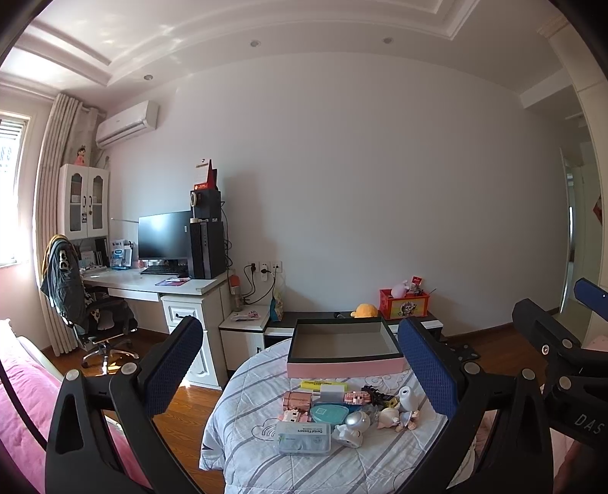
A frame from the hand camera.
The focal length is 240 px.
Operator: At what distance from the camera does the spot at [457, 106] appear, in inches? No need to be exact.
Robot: 59 inches
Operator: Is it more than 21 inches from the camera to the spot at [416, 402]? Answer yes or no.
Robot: No
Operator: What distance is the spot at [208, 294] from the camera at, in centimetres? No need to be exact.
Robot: 129 centimetres
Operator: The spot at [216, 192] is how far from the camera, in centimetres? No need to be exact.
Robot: 149 centimetres
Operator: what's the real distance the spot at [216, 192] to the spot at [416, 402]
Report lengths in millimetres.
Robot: 1563 millimetres
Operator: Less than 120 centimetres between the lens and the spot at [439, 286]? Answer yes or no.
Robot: No
